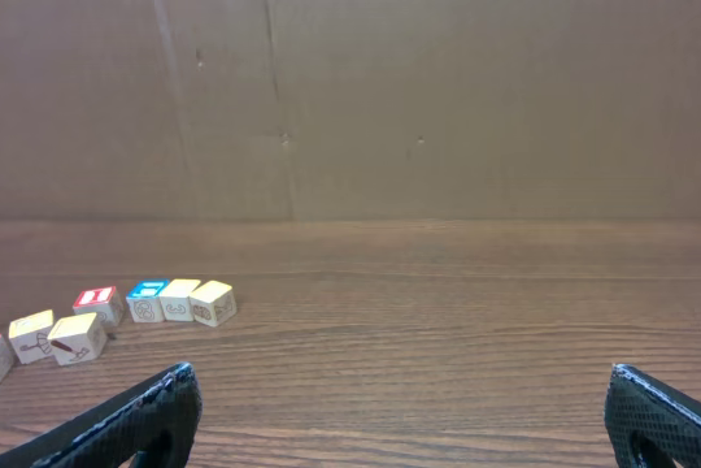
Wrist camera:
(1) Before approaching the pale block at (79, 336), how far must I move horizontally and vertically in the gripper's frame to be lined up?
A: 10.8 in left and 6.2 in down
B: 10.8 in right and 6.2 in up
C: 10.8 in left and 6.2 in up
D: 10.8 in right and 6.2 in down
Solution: A: 10.8 in left and 6.2 in down
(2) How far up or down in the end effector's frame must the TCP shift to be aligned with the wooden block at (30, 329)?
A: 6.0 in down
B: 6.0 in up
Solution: A: 6.0 in down
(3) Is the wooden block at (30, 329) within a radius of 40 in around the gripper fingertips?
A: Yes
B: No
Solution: A: Yes
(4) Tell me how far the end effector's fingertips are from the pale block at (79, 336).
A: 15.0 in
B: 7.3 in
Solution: A: 15.0 in
